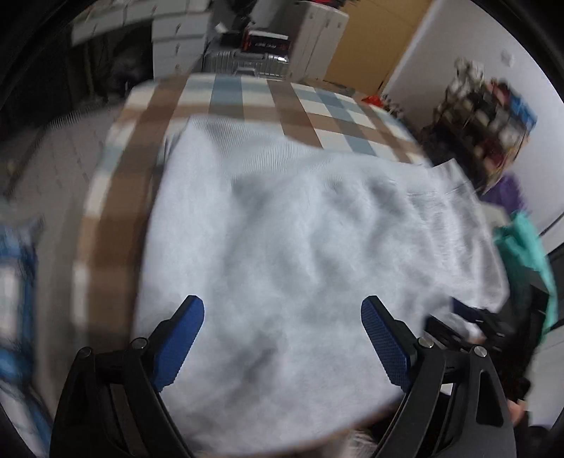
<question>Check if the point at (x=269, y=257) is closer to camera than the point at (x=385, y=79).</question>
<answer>Yes</answer>
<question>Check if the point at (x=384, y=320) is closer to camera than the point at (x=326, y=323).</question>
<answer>Yes</answer>
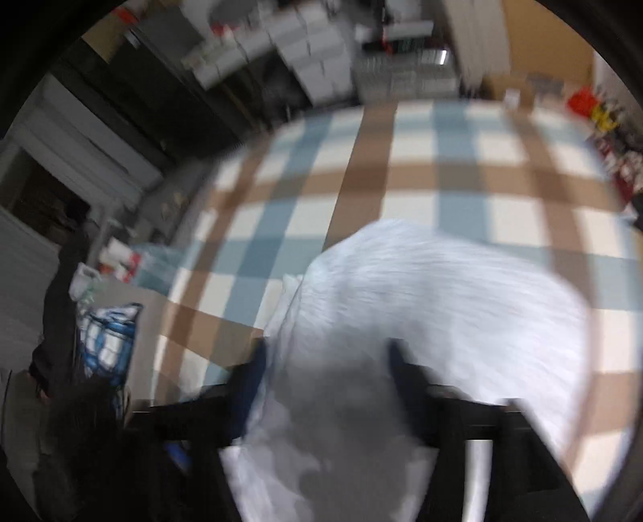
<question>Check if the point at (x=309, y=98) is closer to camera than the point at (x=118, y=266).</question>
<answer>No</answer>
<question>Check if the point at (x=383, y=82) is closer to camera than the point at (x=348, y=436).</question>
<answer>No</answer>
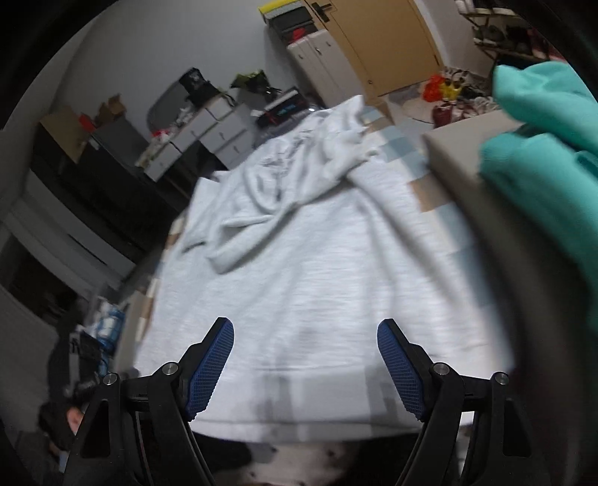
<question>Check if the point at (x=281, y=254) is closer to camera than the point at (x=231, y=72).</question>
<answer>Yes</answer>
